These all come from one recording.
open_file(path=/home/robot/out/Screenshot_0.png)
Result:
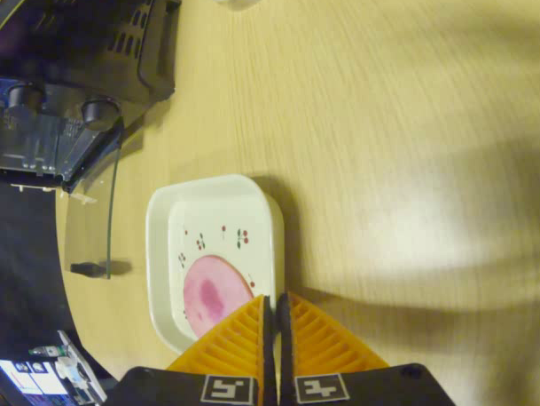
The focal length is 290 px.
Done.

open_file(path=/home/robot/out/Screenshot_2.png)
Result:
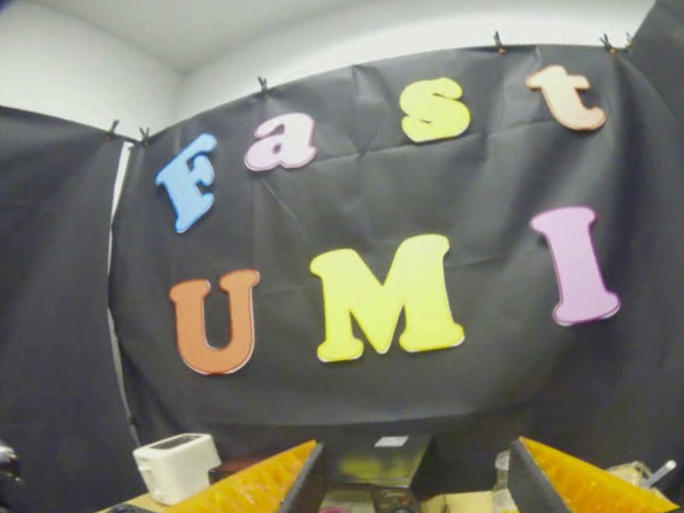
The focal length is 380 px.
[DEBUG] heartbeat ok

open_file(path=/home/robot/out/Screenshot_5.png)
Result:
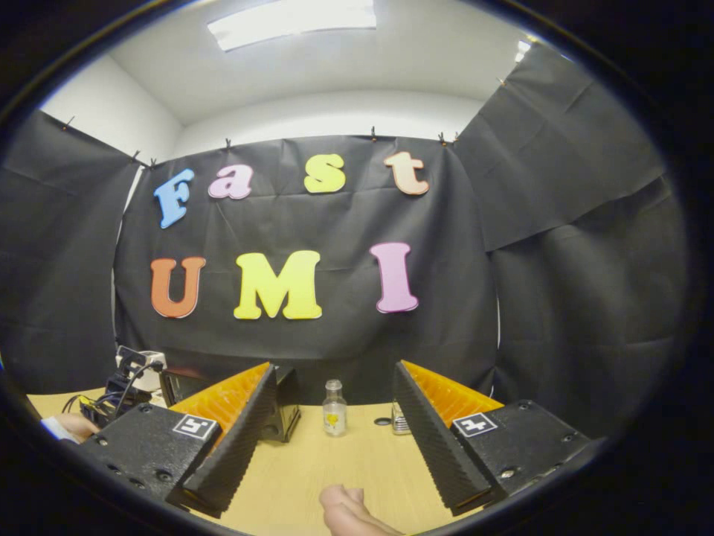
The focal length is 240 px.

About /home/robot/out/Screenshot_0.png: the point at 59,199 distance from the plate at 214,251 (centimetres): 83.3
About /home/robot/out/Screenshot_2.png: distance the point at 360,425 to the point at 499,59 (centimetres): 126.2
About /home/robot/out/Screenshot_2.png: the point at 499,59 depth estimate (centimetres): 94.7
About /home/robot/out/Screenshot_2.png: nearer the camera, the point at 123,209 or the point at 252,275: point at 252,275
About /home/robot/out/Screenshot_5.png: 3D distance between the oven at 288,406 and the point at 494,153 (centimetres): 129.6
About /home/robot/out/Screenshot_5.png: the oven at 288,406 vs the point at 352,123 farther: point at 352,123
